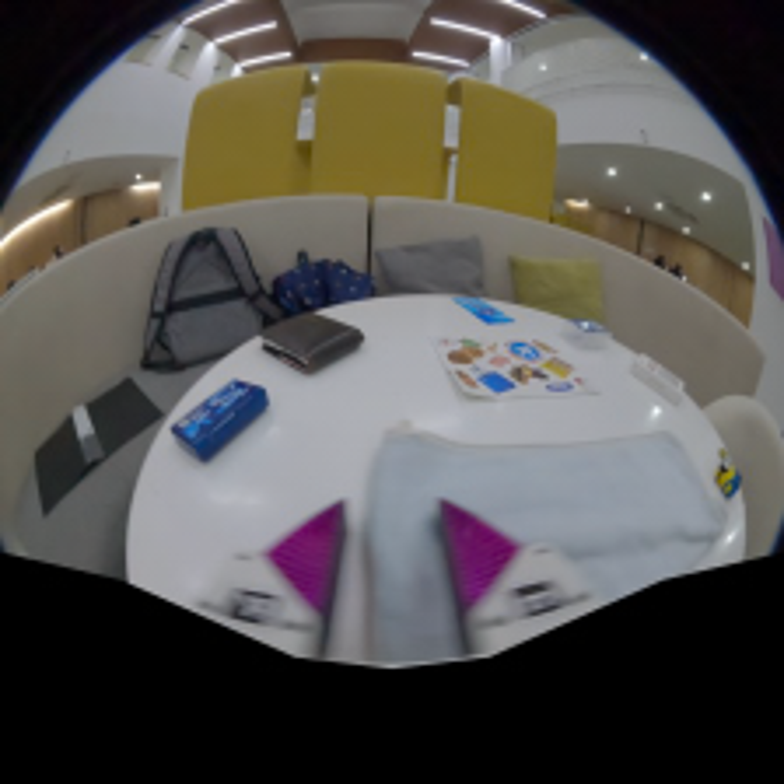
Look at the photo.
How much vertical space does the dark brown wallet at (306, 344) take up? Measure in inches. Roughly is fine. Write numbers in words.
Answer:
One inch
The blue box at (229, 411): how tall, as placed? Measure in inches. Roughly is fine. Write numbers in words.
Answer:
One inch
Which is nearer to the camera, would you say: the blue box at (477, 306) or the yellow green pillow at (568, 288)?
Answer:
The blue box
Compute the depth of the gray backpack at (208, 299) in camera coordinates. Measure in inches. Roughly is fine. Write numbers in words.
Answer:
Thirty-two inches
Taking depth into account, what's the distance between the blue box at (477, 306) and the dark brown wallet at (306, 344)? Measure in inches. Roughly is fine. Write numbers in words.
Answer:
Fifteen inches
